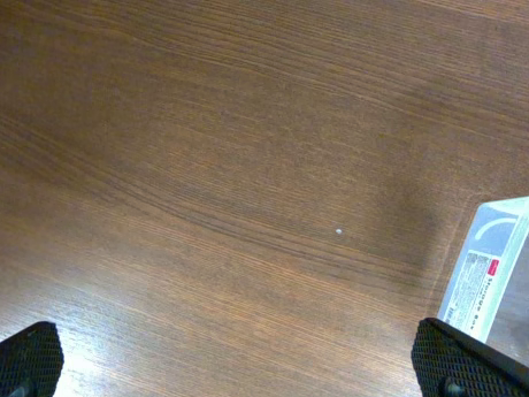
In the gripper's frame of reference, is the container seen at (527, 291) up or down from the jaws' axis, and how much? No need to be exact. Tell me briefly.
It's 145 mm down.
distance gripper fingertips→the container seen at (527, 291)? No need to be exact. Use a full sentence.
The distance from the fingertips to the container is 361 mm.
